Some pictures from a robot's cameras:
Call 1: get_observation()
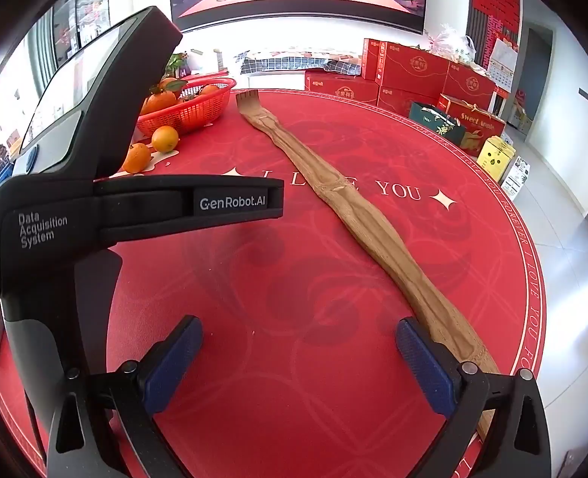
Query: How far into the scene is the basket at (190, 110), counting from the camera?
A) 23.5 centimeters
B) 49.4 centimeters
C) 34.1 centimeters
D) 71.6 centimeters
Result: A)
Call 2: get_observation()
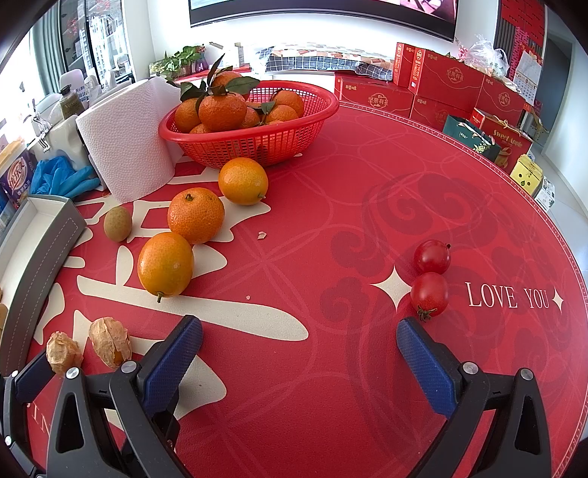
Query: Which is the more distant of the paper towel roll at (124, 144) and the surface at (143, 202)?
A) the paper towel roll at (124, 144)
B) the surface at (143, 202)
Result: B)
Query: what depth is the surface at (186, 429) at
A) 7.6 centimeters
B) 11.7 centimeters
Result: A)
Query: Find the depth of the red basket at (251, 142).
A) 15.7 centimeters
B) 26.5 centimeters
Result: A)
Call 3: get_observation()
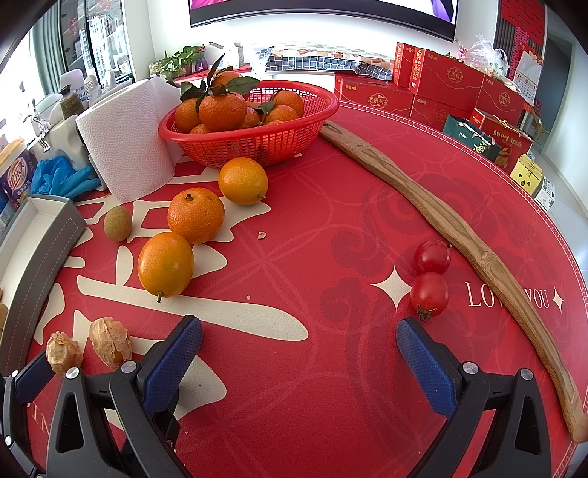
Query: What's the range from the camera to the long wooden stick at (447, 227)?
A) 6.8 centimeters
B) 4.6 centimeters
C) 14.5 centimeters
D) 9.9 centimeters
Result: C)
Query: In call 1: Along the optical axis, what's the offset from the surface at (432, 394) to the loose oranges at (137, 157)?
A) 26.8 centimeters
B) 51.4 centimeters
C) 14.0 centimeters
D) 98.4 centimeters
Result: C)
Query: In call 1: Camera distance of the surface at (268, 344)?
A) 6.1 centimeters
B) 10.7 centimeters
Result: B)
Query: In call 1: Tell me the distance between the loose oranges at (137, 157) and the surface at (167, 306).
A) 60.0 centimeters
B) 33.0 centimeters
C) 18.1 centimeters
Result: C)
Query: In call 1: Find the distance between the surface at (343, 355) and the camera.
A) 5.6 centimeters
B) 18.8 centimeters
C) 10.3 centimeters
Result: C)
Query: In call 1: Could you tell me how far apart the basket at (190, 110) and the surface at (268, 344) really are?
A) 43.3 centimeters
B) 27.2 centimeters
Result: B)
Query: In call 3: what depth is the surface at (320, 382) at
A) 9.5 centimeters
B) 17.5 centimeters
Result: A)
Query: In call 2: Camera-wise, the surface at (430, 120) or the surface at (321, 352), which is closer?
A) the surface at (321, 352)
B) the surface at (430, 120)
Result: A)
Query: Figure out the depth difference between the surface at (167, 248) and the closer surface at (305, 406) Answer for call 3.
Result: 2.1 centimeters
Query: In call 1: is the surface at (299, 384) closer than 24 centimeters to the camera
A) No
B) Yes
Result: B)
